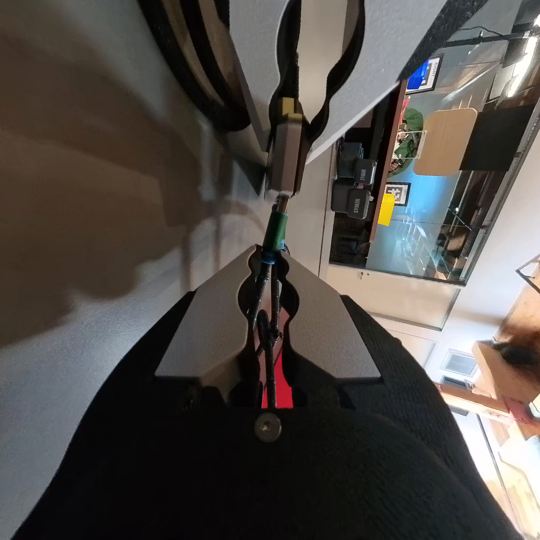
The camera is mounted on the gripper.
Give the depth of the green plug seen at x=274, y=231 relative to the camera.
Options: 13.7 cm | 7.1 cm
13.7 cm
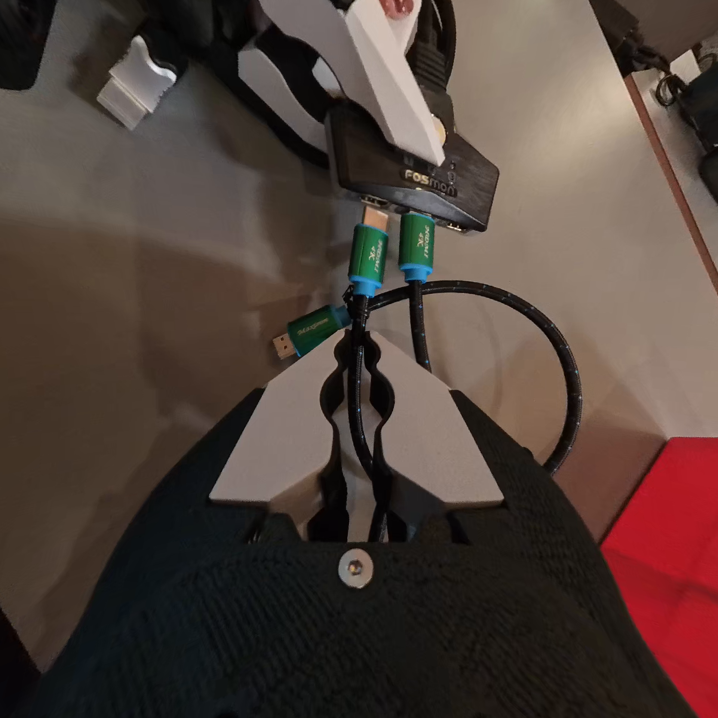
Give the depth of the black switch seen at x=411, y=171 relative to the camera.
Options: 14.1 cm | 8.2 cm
14.1 cm
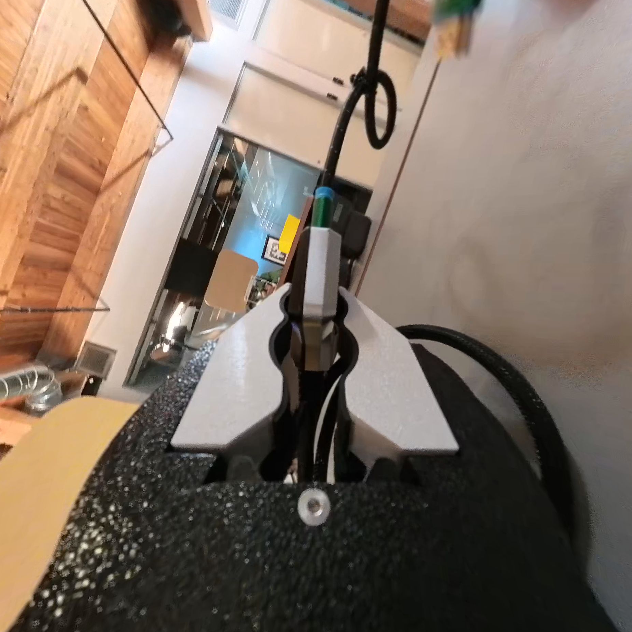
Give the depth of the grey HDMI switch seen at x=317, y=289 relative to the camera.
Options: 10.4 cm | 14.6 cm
10.4 cm
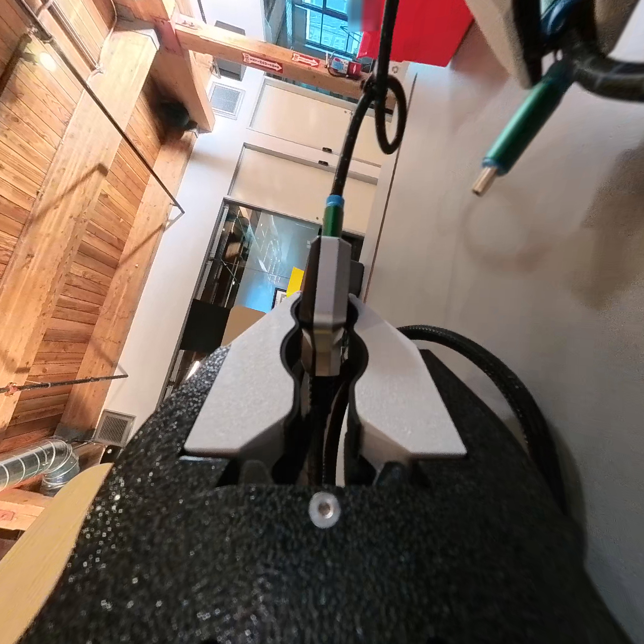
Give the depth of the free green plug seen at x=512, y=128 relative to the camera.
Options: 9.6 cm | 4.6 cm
9.6 cm
